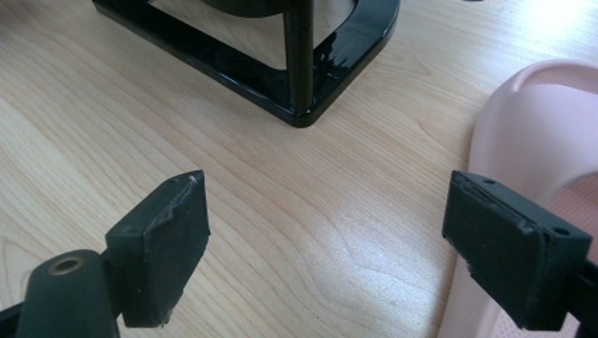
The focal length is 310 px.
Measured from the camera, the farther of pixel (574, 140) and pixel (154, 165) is pixel (154, 165).
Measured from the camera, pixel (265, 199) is 19 cm away.
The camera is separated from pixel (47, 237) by 19 cm.
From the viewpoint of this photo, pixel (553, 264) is 6 cm away.
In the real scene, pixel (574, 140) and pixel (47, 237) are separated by 28 cm, point to point.
